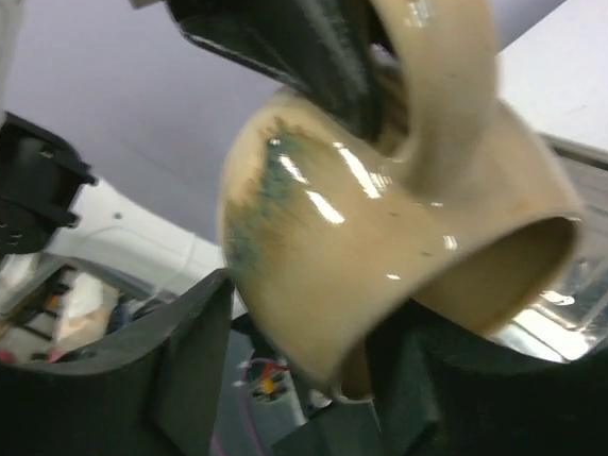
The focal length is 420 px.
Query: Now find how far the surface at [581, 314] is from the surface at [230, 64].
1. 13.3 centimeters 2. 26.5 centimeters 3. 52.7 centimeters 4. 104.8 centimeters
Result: 3.
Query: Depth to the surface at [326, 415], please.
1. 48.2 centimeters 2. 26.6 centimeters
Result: 1.
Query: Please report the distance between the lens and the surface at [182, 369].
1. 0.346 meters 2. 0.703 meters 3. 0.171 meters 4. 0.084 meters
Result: 4.
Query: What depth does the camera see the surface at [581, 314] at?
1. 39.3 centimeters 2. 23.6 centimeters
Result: 1.
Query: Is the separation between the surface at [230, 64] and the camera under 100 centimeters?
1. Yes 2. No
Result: 1.
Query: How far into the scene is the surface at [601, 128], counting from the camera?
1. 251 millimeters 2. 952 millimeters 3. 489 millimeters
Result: 3.
